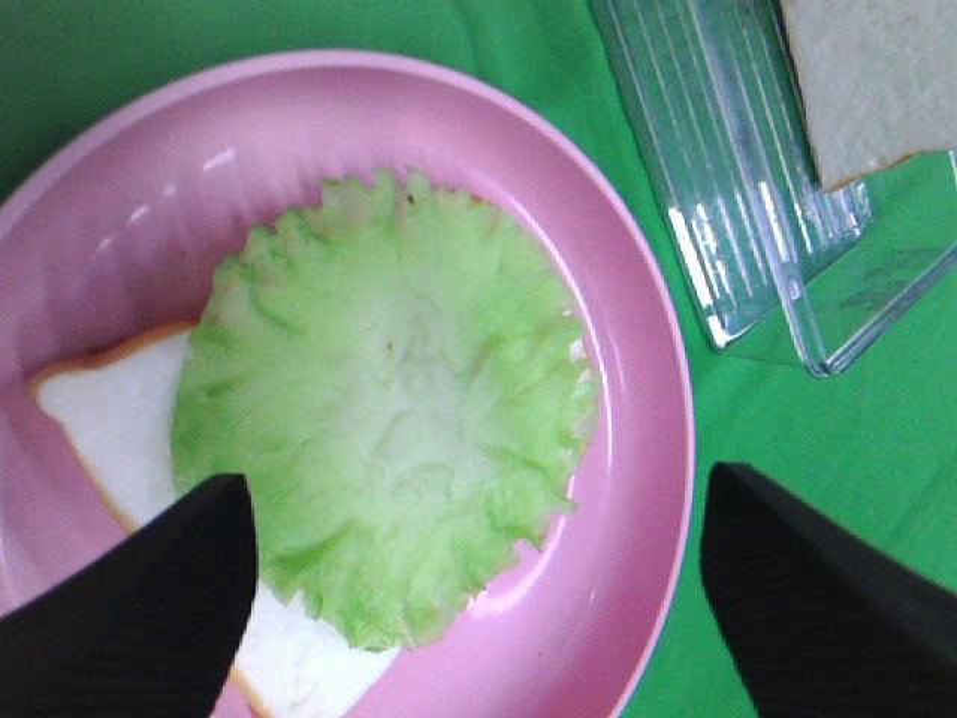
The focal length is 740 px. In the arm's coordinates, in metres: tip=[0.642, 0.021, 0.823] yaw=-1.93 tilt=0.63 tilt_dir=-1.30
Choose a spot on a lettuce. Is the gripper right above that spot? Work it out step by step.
Lettuce: at (380, 464)
Going straight down, the gripper lands at: (330, 455)
Offset right in the picture ≈ 0.013 m
Offset up in the picture ≈ -0.004 m
Picture right, in the arm's axes = (cos(yaw), sin(yaw)) = (cos(-1.93), sin(-1.93)) = (-0.352, -0.936)
Picture up, in the arm's axes = (-sin(yaw), cos(yaw)) = (0.936, -0.352)
Move = offset right × picture right + offset up × picture up = 0.013 × (-0.352, -0.936) + (-0.004) × (0.936, -0.352) = (-0.008, -0.011) m
Target = tip + move = (0.642, 0.021) + (-0.008, -0.011) = (0.634, 0.010) m
Distance to move = √((-0.008)² + (-0.011)²) = 0.014 m
Lined up (within 0.02 m)? 0.014 < 0.02, so yes
